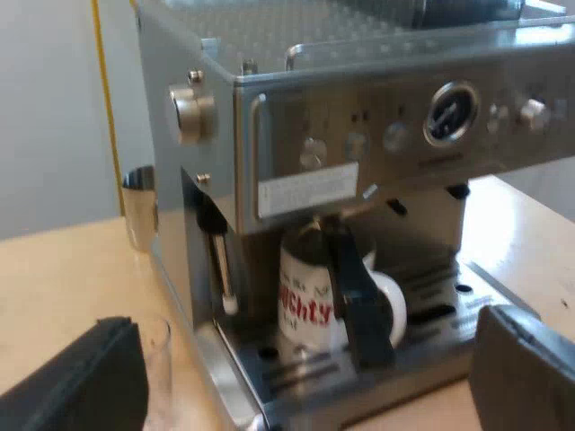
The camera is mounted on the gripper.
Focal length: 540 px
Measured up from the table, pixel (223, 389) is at 5 centimeters.
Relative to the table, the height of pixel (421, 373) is 4 centimeters.
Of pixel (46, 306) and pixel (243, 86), pixel (243, 86) is higher.
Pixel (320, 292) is 12 centimeters above the table.
